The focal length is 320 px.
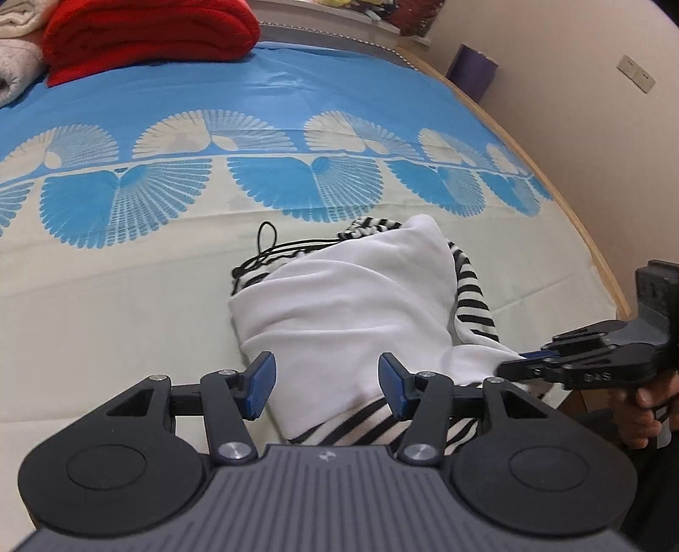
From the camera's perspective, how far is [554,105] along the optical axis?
0.988 meters

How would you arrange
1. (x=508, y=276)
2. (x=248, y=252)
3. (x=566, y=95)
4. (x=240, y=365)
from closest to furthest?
(x=240, y=365)
(x=248, y=252)
(x=508, y=276)
(x=566, y=95)

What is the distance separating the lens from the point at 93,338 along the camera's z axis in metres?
0.249

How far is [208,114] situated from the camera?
500 mm

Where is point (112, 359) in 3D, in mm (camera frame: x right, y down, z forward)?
(-212, 74, 249)

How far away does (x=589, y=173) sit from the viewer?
0.952m

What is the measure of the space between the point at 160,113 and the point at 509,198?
82.3 centimetres

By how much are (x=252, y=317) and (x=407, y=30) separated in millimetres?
1634

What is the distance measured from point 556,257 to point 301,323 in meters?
0.721

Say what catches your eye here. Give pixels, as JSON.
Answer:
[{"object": "folded red blanket", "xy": [144, 33]}]

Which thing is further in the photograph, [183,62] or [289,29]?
[289,29]

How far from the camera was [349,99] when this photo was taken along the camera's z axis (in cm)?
71.2

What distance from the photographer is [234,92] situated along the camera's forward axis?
1.879ft

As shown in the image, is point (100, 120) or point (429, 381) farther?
point (100, 120)

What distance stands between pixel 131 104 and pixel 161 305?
1.498 ft

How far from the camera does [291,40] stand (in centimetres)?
87.7

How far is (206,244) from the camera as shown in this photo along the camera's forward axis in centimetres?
35.4

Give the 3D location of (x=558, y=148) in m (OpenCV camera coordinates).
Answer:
(1.017, -0.599, 1.048)
